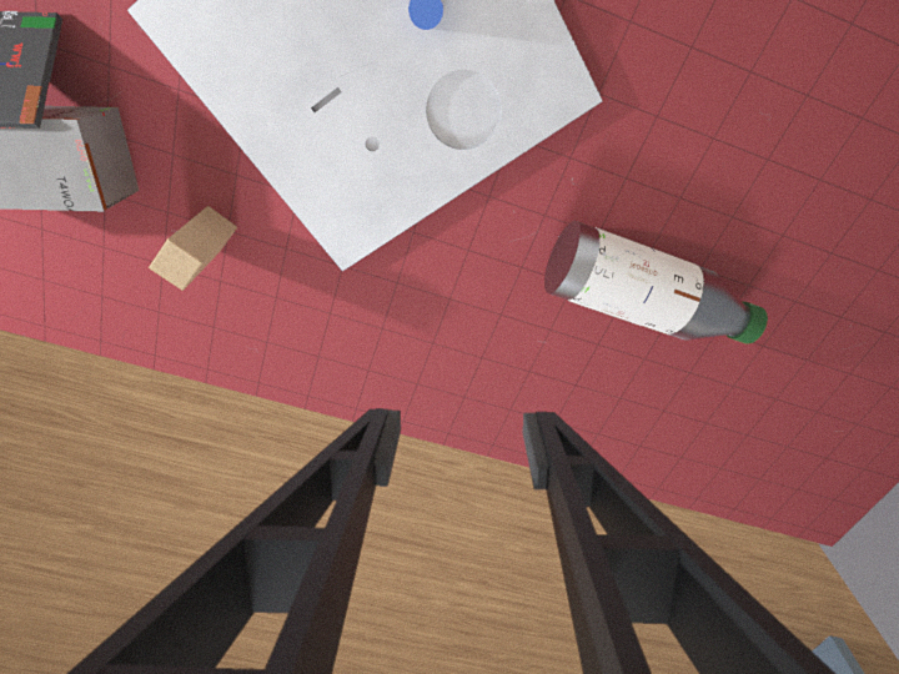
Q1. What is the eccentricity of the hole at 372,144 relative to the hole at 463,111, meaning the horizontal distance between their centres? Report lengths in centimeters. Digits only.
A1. 6.5

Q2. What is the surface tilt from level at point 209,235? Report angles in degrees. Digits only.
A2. 90

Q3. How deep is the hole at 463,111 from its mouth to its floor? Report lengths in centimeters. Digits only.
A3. 0.6

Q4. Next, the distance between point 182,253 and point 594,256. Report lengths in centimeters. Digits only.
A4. 26.7

